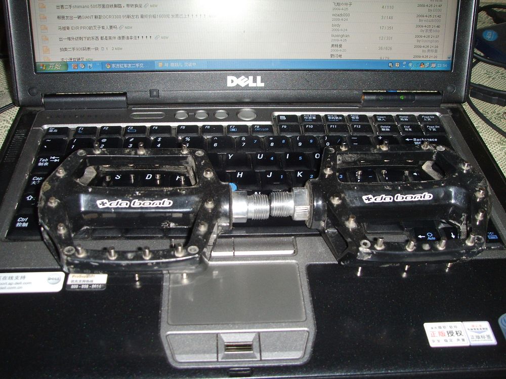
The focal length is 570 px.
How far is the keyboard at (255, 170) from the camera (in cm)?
36.6
